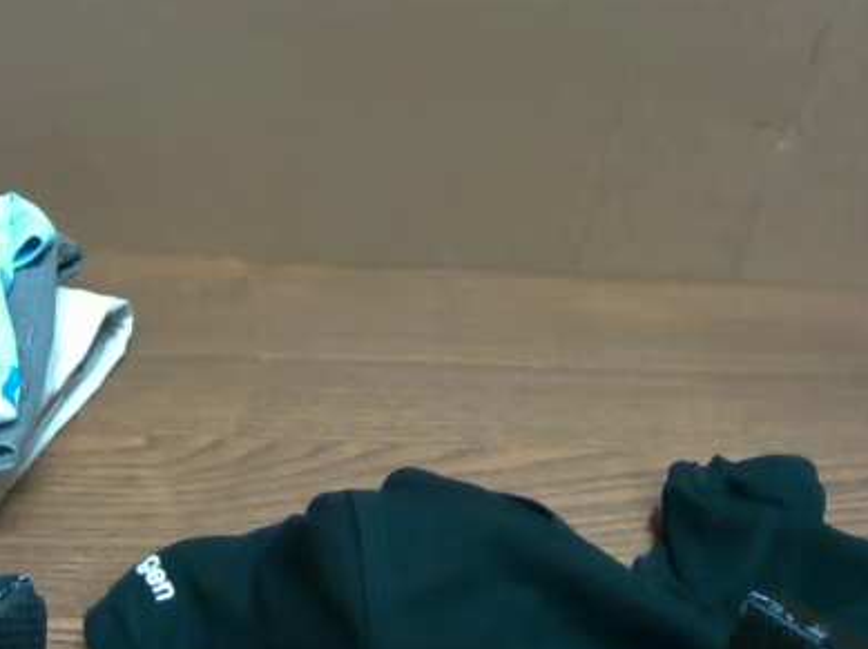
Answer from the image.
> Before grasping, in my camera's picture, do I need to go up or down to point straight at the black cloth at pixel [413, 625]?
down
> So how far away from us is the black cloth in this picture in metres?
0.213
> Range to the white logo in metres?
0.278
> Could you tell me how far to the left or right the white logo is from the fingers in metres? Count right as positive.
-0.093
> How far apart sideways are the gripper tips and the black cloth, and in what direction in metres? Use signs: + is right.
0.007
